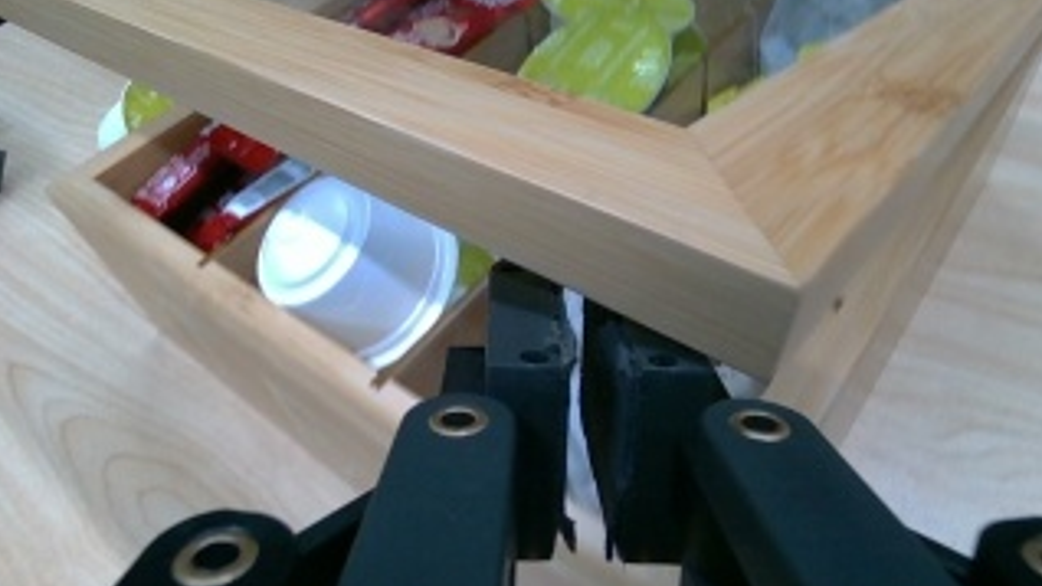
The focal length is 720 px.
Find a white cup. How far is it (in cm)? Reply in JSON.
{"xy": [355, 263], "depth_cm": 17.3}
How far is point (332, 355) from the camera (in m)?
0.16
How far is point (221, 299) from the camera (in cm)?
18.1
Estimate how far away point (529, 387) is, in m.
0.08
